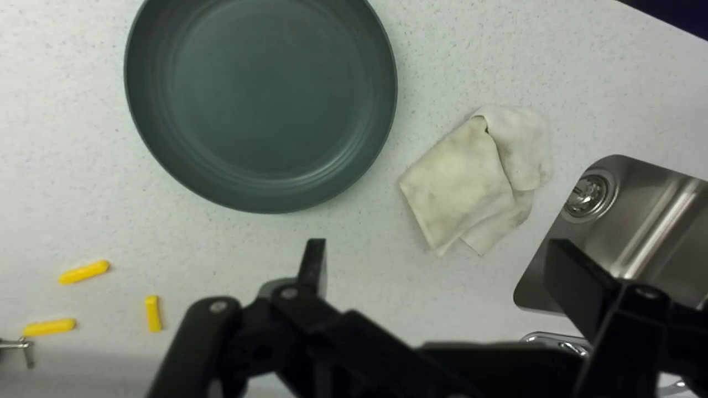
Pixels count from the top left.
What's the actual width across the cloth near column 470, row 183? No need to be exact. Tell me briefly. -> Around 19 cm across.
